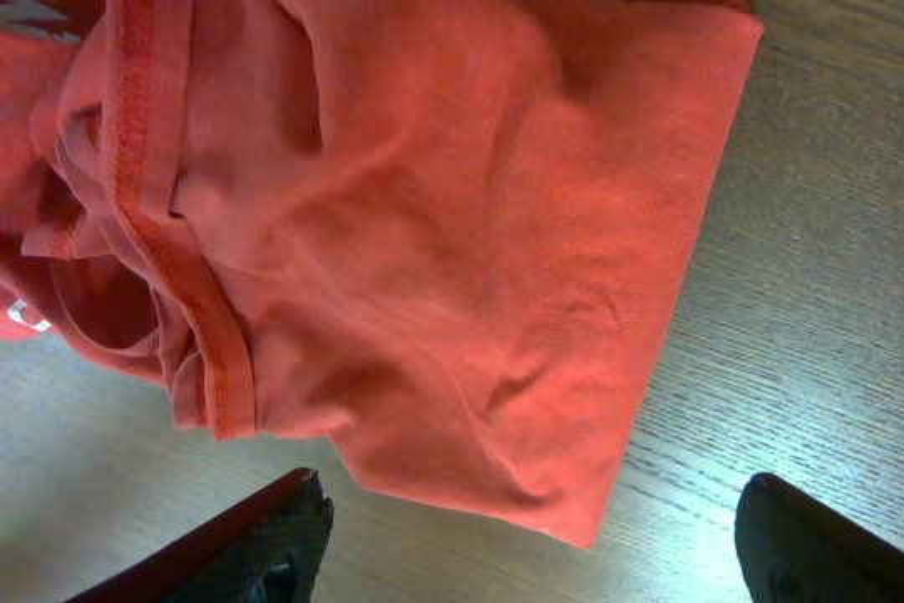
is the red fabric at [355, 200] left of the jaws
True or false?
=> True.
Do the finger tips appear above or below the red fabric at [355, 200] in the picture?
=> Below.
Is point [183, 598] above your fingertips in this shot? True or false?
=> False.
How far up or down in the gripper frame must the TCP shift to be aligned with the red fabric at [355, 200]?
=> Up: 1.2 in.
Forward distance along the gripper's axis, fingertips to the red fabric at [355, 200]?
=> About 3.5 in.
